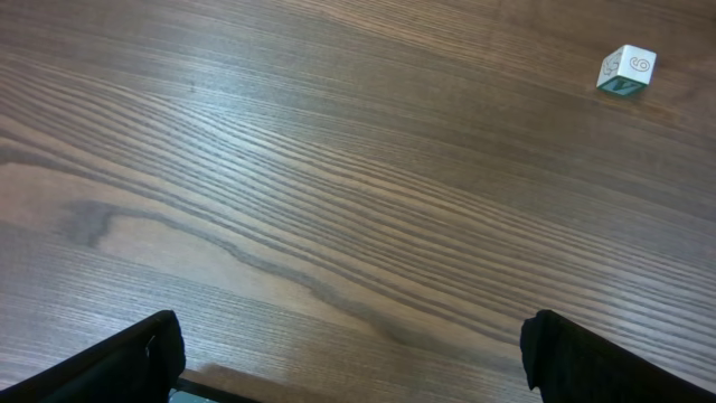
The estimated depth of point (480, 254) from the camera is 32.8cm.
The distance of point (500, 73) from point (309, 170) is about 20.4cm.
